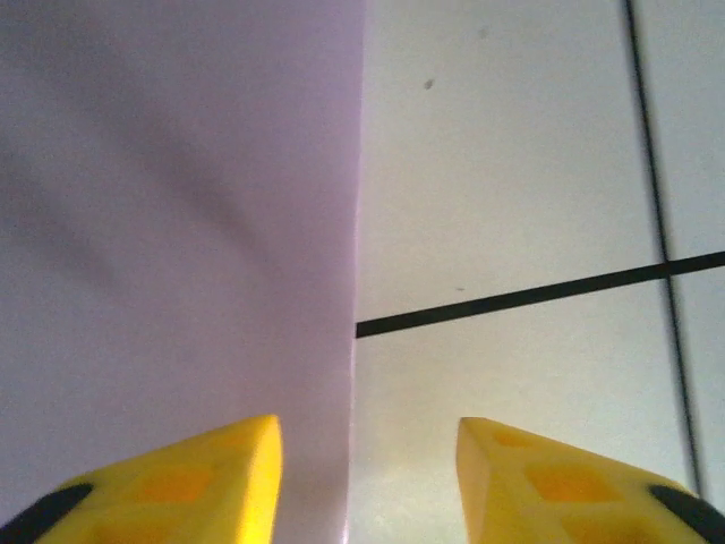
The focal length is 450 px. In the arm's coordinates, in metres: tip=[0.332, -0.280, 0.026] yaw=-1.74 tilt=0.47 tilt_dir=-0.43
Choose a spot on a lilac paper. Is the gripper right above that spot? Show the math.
Lilac paper: pixel (170, 227)
Where the gripper would land: (356, 409)
Gap right in the image ≈ -0.045 m
Gap up in the image ≈ 0.046 m
Image right, in the arm's axes = (cos(yaw), sin(yaw)) = (cos(-1.74), sin(-1.74)) = (-0.168, -0.986)
Image up, in the arm's axes = (-sin(yaw), cos(yaw)) = (0.986, -0.168)
Move = gap right * image right + gap up * image up = -0.045 * (-0.168, -0.986) + 0.046 * (0.986, -0.168) = (0.053, 0.037) m
Target = tip + move = (0.332, -0.280) + (0.053, 0.037) = (0.385, -0.243) m
Distance to move = sqrt(0.053^2 + 0.037^2) = 0.065 m
Lined up (within 0.02 m)? 0.065 >= 0.02, so no
